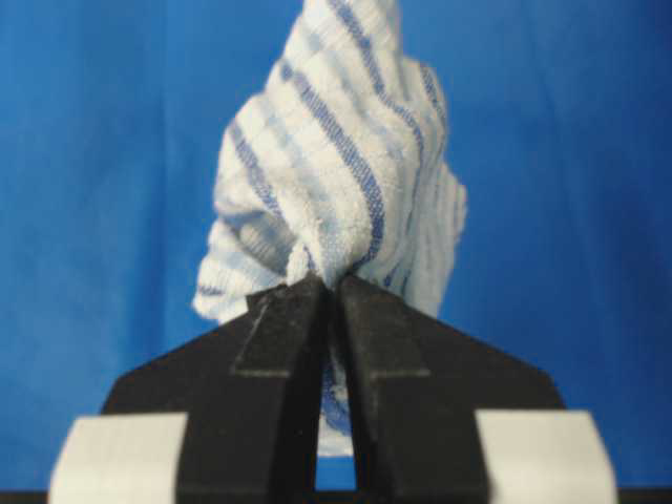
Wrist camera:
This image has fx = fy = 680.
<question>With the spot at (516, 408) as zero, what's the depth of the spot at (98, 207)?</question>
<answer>383 mm</answer>
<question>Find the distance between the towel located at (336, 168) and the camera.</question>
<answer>142 mm</answer>
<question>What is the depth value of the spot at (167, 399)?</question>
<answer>82 mm</answer>
